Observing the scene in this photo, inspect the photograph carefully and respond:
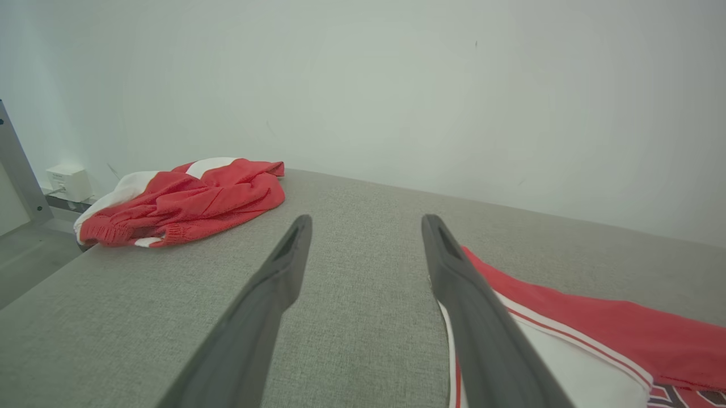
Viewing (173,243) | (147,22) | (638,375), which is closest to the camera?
(638,375)

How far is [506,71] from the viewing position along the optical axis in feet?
1.669

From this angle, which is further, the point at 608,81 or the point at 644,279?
the point at 608,81

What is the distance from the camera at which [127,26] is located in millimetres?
557

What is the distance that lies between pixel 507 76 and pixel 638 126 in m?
0.286

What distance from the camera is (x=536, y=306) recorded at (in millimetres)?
251

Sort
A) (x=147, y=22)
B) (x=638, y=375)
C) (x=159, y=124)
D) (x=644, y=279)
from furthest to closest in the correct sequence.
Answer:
1. (x=159, y=124)
2. (x=147, y=22)
3. (x=644, y=279)
4. (x=638, y=375)

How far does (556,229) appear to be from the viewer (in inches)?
15.50

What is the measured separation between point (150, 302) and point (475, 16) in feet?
2.052

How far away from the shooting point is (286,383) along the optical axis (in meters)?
0.180

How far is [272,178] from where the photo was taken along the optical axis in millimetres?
363

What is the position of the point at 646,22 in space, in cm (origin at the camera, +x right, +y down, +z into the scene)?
(49.8, -33.8, 44.3)

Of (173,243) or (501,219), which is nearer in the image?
(173,243)

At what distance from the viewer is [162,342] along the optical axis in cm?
19.4

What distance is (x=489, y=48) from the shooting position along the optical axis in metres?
0.497

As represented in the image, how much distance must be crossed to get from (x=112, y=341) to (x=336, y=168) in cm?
50.4

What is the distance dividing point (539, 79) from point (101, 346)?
705mm

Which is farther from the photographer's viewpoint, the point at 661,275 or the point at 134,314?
the point at 661,275

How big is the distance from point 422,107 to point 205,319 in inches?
20.45

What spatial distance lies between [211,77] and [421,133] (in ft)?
1.532

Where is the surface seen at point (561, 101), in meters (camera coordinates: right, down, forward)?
(0.384, -0.221, 0.518)

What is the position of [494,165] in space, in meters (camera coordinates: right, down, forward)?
(0.284, -0.108, 0.589)

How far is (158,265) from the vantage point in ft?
0.833
